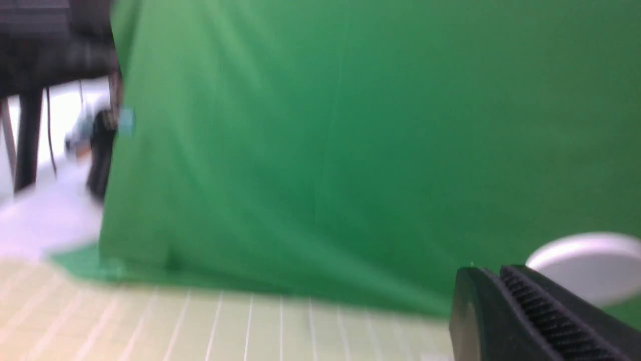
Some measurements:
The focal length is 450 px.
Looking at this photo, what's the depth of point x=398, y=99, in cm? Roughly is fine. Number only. 68
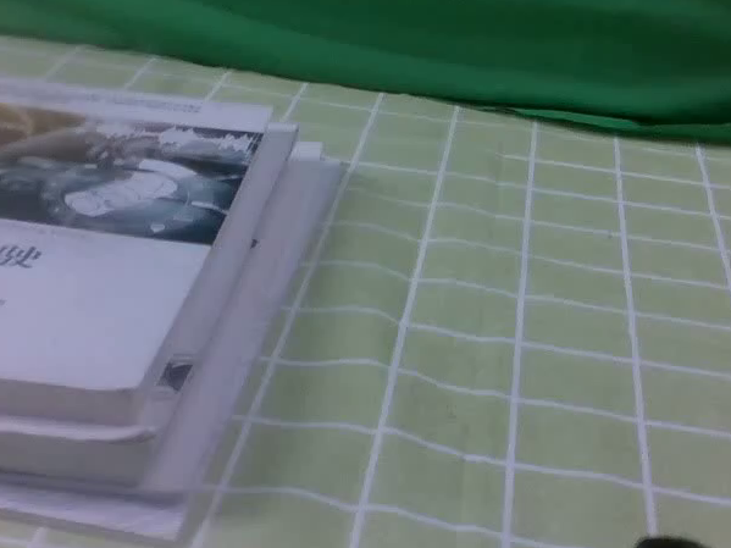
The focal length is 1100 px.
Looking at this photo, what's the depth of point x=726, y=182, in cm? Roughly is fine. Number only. 58
